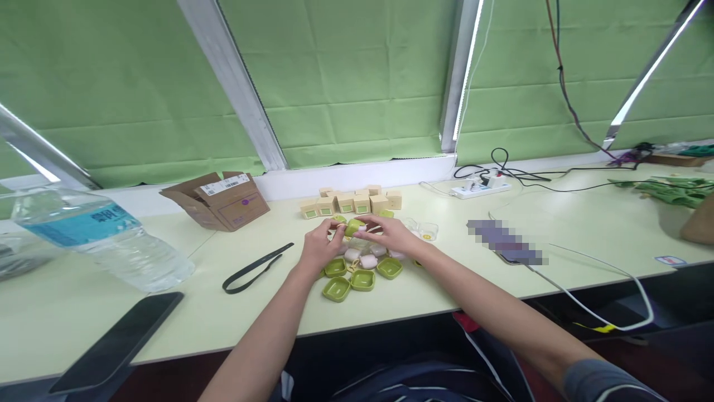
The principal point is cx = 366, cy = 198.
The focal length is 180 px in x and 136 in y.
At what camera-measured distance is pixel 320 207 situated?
1.932 feet

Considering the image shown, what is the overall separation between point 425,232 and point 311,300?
0.312 meters

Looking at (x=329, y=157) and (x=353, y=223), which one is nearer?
(x=353, y=223)

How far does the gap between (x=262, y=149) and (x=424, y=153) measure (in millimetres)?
688

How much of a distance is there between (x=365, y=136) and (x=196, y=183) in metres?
0.647

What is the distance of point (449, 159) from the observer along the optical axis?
773mm

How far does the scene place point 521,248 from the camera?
389 millimetres

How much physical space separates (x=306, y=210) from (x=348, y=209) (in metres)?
0.139

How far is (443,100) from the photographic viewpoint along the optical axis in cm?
72.1

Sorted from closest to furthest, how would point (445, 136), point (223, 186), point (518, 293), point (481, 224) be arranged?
point (518, 293), point (481, 224), point (223, 186), point (445, 136)

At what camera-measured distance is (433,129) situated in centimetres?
80.7

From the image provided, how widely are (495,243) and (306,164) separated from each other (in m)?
0.786

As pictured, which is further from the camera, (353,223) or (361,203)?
(361,203)

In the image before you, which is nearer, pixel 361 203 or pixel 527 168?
pixel 361 203

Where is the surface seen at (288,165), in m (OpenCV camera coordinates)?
(-0.351, -0.199, 0.800)

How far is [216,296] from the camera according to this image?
35.2cm

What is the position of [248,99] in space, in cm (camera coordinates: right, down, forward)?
(-39.4, -44.0, 59.3)

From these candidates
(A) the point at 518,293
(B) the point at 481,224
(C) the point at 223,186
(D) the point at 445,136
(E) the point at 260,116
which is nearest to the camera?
(A) the point at 518,293

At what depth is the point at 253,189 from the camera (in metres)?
0.608

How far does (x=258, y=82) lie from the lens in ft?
1.956

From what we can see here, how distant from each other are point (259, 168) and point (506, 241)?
901 mm

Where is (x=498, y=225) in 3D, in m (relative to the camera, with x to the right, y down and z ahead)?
(0.318, 0.084, 0.431)

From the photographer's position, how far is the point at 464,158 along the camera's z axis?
77.7 centimetres
